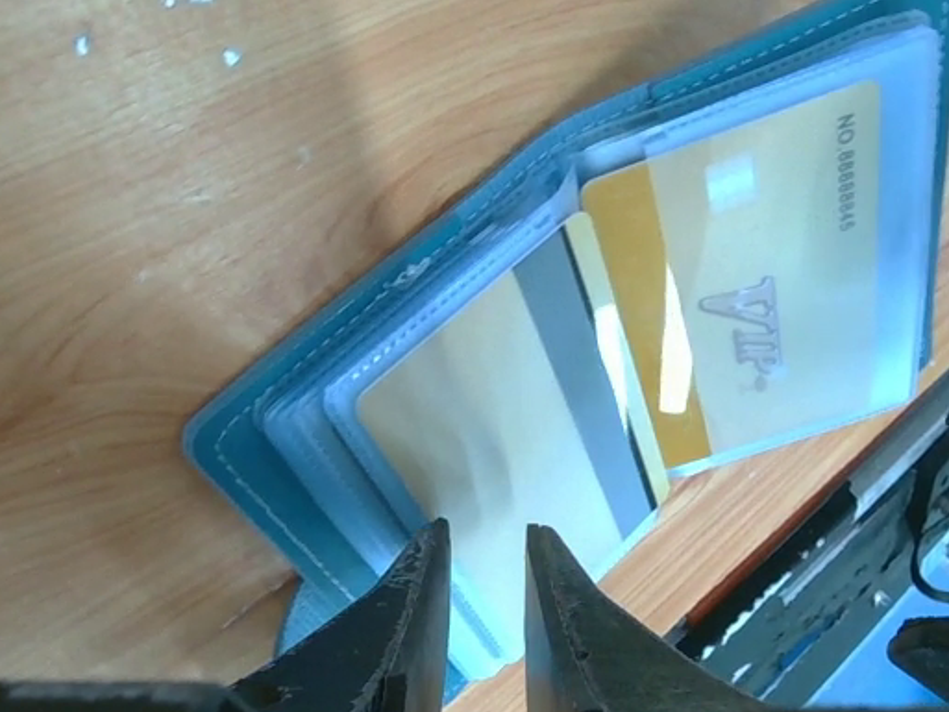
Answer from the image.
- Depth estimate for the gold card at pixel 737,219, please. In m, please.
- 0.149 meters.
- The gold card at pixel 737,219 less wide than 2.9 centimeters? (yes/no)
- No.
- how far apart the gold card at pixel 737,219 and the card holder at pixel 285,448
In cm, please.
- 9.2 centimeters.
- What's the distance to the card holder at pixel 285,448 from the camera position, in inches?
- 4.9 inches.
